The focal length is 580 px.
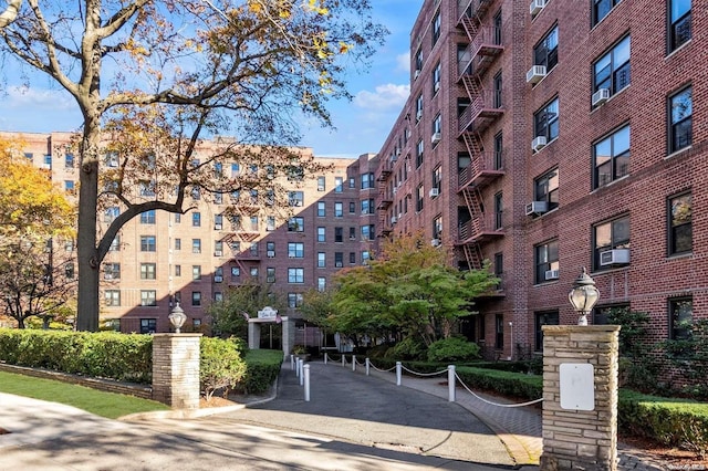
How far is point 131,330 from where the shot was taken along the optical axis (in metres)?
54.8

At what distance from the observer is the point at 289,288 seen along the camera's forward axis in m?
60.5

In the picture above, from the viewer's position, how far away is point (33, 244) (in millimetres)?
29188

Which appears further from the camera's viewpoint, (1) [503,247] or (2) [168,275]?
(2) [168,275]

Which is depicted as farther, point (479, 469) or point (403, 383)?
point (403, 383)

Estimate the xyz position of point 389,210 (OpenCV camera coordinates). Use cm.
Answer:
(331, -229, 5369)

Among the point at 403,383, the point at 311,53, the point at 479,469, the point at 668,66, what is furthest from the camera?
the point at 403,383

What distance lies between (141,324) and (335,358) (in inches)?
857

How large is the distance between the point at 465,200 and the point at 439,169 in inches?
153

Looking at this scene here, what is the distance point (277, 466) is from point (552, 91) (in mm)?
19733

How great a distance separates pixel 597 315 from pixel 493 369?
4.09m

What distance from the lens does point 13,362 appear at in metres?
19.3

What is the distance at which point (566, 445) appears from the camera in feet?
26.3

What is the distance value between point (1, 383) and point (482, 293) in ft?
63.5

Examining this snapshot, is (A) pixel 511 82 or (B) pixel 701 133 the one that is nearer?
(B) pixel 701 133

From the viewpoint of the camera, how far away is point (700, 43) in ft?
47.4

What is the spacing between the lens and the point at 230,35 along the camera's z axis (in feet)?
52.3

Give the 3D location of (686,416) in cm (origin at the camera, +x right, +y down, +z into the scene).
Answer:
(526, 286, 921)

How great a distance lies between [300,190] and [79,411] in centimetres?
5158

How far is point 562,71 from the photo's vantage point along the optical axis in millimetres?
22328

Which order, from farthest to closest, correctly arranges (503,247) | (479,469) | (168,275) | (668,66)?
(168,275) > (503,247) > (668,66) > (479,469)

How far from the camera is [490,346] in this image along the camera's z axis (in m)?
28.2

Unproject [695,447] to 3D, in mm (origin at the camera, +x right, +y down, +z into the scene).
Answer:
(5288, 3283, 9023)
